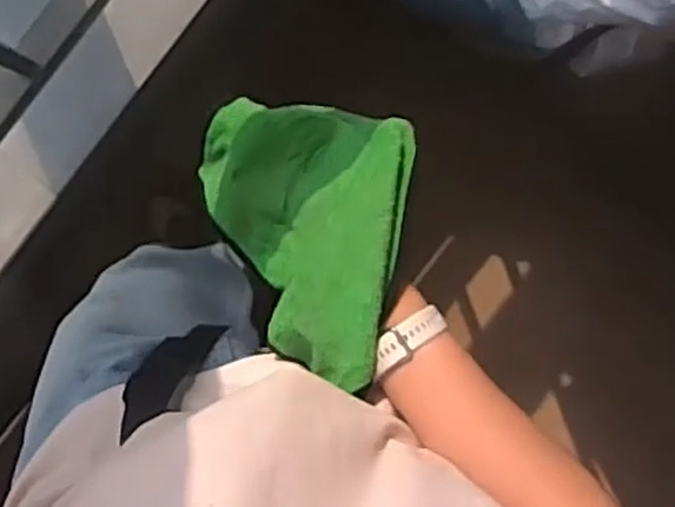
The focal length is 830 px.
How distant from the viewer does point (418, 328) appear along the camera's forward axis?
577mm

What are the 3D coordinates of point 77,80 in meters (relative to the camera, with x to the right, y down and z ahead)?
(-0.326, -0.216, 1.051)

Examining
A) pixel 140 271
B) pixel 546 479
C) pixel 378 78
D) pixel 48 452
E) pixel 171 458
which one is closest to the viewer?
pixel 171 458

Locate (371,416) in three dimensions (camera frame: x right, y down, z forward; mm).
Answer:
(22, 106, 535)

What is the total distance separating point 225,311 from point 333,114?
42.6 cm

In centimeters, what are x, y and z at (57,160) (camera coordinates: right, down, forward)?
(-36.0, -11.9, 107.9)

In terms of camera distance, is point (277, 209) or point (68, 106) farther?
point (68, 106)

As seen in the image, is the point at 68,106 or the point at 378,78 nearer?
the point at 68,106

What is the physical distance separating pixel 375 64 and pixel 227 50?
14.02 inches

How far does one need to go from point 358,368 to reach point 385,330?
32mm

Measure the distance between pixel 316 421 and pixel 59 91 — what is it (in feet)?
2.351

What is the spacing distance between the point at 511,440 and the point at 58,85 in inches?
29.50

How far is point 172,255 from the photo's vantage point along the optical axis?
1.108 metres

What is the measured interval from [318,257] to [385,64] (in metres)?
1.174

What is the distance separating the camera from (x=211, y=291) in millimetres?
1057

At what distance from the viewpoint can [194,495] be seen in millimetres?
389

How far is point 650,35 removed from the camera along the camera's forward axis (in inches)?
50.53

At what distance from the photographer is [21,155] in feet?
3.447

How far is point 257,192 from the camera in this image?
2.078 feet

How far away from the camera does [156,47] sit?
44.18 inches

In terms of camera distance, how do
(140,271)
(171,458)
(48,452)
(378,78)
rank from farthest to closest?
1. (378,78)
2. (140,271)
3. (48,452)
4. (171,458)

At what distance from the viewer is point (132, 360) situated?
2.263ft
